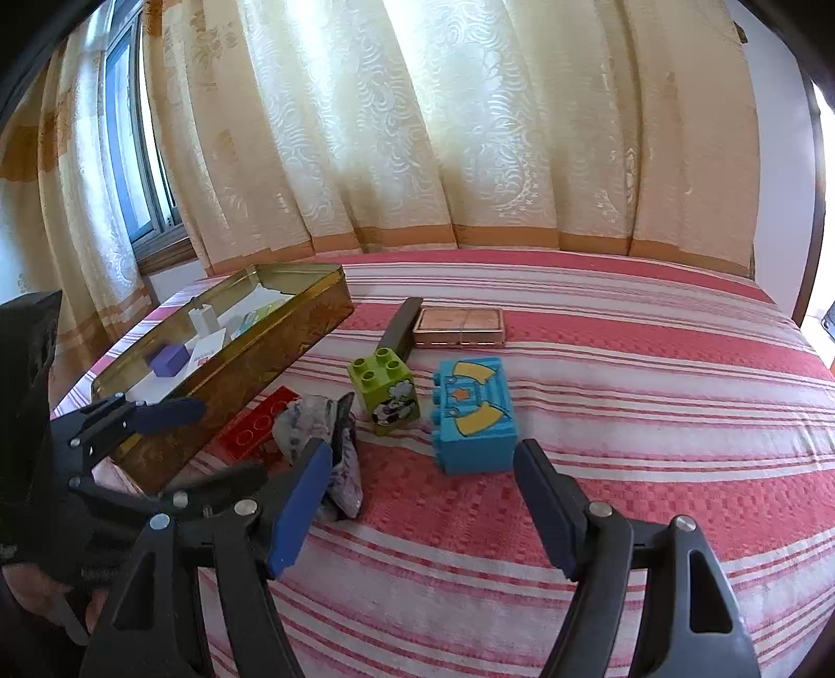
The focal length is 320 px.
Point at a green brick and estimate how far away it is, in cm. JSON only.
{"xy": [384, 382], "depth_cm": 17.9}
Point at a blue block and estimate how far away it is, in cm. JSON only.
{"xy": [474, 438], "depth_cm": 14.7}
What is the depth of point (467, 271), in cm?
37.8
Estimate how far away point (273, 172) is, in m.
0.425
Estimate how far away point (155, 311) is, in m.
0.519
